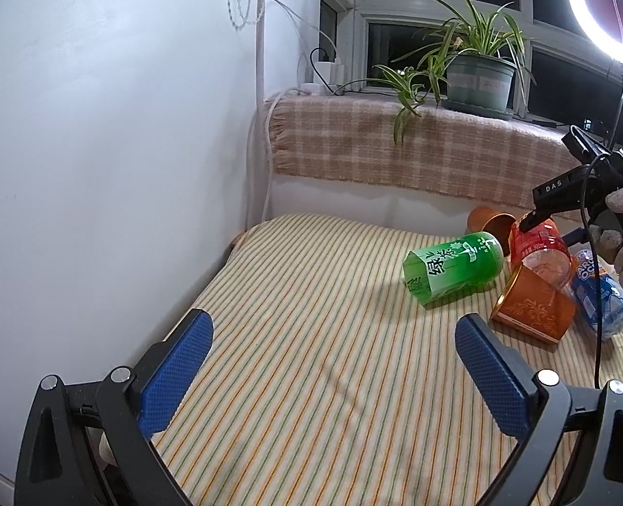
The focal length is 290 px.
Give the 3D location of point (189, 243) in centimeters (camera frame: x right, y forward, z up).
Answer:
(-16.4, 37.2, 1.0)

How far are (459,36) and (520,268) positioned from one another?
411 millimetres

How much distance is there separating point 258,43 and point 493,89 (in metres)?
0.417

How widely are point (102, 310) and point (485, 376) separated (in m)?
0.320

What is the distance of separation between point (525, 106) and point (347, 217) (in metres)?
0.969

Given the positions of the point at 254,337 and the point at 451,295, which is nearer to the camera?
the point at 254,337

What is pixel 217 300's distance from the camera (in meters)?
0.321

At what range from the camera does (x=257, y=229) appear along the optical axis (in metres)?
0.466

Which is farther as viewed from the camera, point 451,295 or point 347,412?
point 451,295

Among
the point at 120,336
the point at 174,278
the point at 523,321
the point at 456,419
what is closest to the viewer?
the point at 456,419

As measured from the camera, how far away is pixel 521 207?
0.389 metres

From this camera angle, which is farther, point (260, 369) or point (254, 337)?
point (254, 337)

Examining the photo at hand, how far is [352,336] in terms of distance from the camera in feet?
0.901

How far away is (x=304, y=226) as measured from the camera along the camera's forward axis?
0.471 metres

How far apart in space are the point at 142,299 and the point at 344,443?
264mm

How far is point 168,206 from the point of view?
0.321 meters

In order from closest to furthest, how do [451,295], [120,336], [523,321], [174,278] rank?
[523,321] < [120,336] < [451,295] < [174,278]

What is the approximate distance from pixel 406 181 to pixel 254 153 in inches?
10.13

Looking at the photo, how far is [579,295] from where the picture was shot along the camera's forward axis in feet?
0.837

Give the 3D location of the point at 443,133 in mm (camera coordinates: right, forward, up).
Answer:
(196, 380, 176)

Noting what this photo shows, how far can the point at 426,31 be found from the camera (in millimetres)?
845

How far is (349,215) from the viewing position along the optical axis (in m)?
0.505

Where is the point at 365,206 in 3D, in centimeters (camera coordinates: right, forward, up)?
(9.1, 48.9, 7.9)
